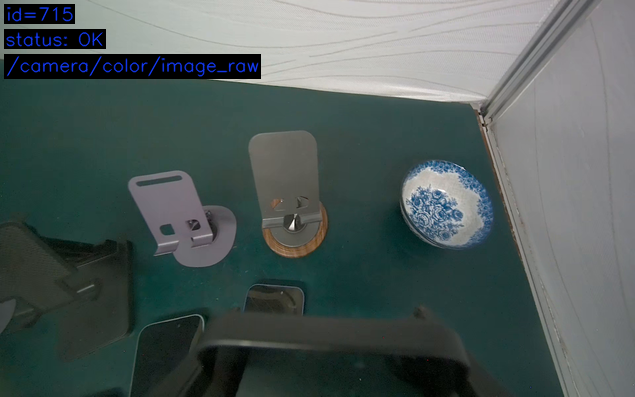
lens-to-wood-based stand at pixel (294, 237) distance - 30.7 cm
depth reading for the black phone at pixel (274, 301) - 27.2 cm
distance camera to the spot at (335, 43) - 40.3 cm
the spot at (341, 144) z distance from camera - 39.4 cm
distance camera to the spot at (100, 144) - 37.5 cm
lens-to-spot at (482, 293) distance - 29.3 cm
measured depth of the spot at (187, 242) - 26.0 cm
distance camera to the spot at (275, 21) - 38.1 cm
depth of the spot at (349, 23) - 37.4 cm
